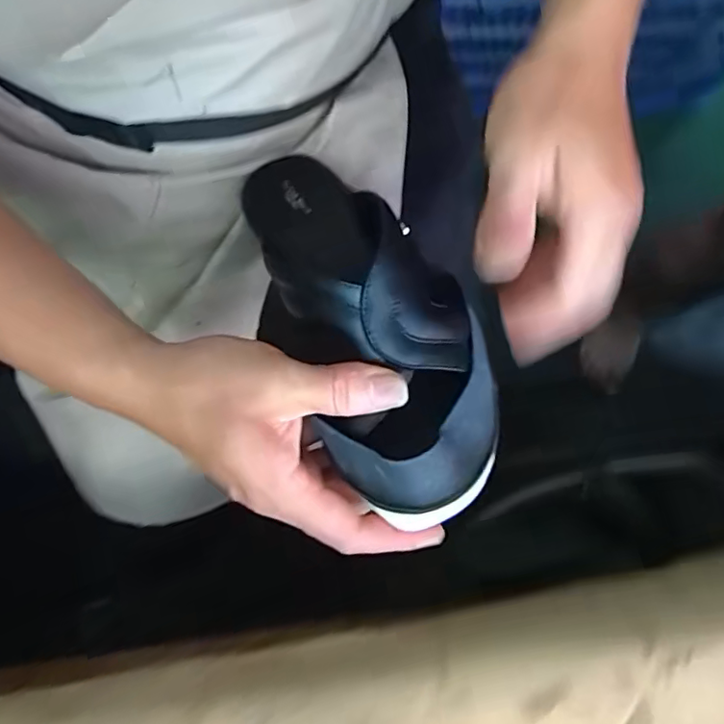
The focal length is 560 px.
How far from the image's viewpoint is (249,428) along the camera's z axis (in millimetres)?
250

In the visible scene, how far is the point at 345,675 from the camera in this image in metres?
0.310

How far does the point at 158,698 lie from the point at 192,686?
0.062 ft

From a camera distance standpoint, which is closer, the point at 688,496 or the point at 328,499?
the point at 328,499

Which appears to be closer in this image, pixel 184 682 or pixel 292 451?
pixel 292 451

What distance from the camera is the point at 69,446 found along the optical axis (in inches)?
17.93

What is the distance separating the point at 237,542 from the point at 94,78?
733 mm

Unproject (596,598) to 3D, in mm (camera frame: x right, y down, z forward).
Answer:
(135, 136, 328)

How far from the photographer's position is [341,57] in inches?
13.20

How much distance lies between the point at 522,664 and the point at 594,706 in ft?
0.132

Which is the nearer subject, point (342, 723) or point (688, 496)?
point (342, 723)

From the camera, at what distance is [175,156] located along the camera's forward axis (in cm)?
36.6

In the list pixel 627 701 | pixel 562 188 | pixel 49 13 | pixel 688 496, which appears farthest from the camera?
pixel 688 496

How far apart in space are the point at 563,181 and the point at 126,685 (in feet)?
1.159

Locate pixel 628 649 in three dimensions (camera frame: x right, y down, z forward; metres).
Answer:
(0.142, 0.153, 0.305)

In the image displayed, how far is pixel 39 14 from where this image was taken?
0.197 meters

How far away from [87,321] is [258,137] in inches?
7.45

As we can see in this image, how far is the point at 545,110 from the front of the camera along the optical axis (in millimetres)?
250

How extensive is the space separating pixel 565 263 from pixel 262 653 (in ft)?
0.899

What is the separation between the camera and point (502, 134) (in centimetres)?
25.8

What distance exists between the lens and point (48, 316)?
255 millimetres

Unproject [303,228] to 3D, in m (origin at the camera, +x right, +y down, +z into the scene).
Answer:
(-0.038, -0.086, 0.360)

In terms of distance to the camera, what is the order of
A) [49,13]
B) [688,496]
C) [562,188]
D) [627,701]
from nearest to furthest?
[49,13]
[562,188]
[627,701]
[688,496]
